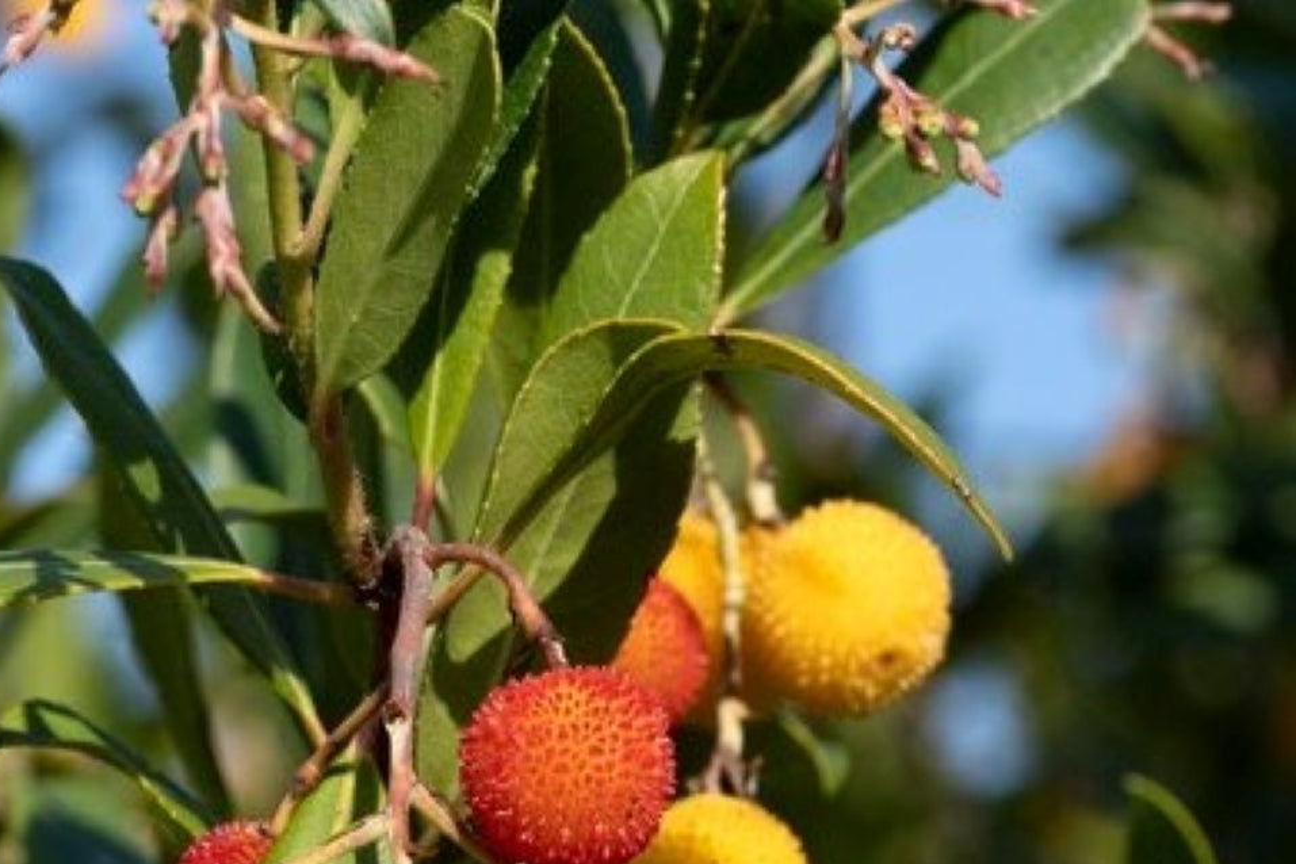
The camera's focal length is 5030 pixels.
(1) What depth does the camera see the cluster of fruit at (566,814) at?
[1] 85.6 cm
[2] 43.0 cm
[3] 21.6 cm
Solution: 2
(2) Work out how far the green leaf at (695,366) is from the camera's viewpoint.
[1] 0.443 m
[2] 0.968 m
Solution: 1
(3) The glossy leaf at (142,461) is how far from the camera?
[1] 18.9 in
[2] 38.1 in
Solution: 1
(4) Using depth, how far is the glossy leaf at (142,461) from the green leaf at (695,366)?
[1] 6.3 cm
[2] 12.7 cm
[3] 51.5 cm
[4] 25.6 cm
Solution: 1
